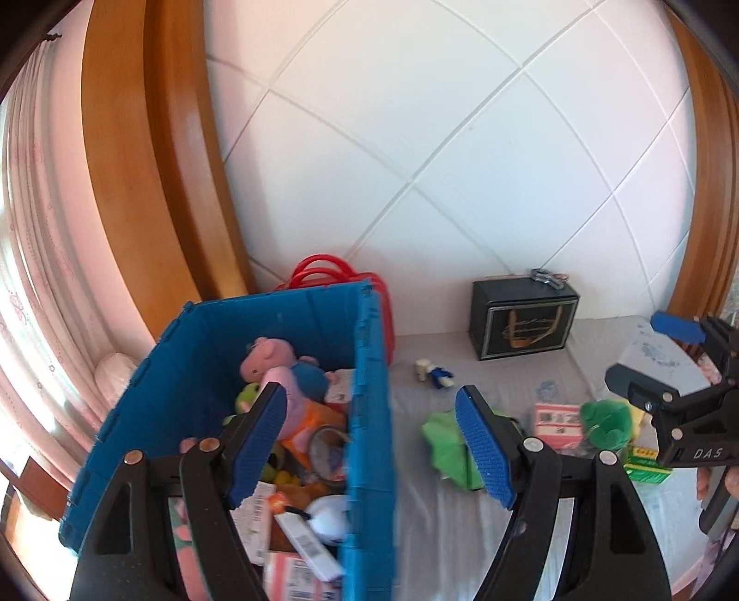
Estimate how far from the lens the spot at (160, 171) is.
45 centimeters from the camera.
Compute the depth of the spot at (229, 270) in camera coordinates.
Close to 63 centimeters.
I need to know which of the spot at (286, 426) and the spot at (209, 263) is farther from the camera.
I think the spot at (209, 263).
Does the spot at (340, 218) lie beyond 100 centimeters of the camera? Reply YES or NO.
NO
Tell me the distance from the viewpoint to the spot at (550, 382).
About 59 centimeters.
